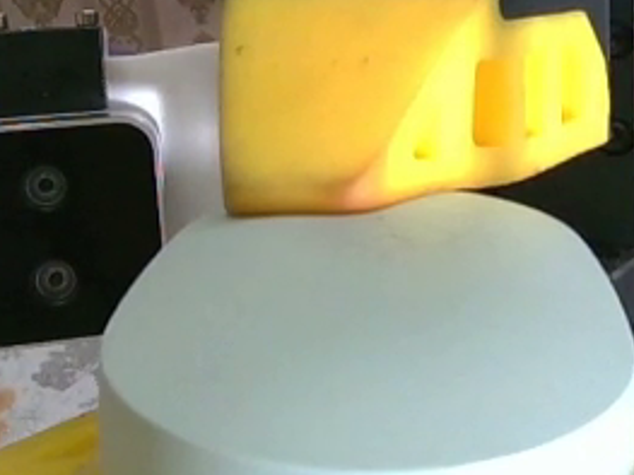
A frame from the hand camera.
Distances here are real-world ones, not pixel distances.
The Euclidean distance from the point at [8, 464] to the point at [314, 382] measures 29 mm.
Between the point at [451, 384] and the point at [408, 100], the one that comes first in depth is the point at [451, 384].
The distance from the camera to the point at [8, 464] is 79 mm.
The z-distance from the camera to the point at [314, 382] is 65 mm.
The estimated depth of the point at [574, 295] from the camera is 75 mm.
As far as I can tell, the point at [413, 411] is 62 mm from the camera.
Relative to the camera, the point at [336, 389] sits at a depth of 64 mm.
